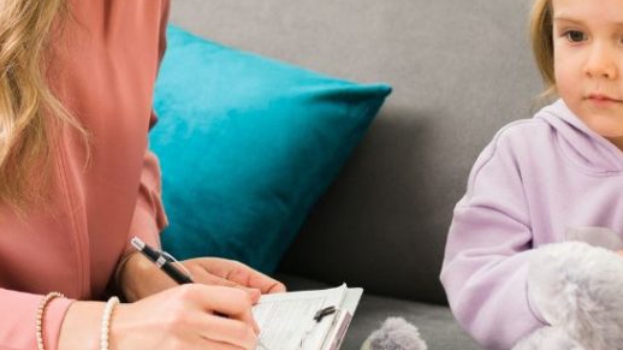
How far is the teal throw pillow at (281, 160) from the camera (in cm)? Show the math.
Opposite edges: (166, 35), (387, 97)
Real size ≈ 27.8 cm
Size in pixels = √((387 − 166)² + (97 − 35)²) = 230 px
Focal length ≈ 1640 px
Distance = focal length × real size ÷ size in pixels = 1640 × 27.8 ÷ 230 = 198.2 cm
